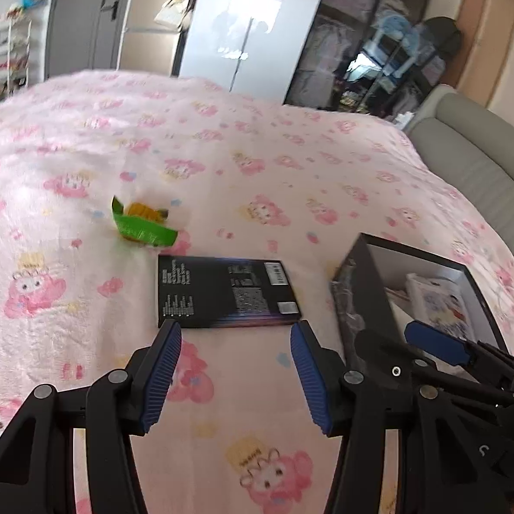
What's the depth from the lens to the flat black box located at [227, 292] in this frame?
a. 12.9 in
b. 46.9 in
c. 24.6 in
a
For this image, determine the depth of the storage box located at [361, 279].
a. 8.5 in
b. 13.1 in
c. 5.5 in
b
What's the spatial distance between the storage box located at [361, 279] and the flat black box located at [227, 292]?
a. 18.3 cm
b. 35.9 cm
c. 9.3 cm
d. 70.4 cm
a
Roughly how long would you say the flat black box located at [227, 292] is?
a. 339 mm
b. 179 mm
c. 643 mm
b
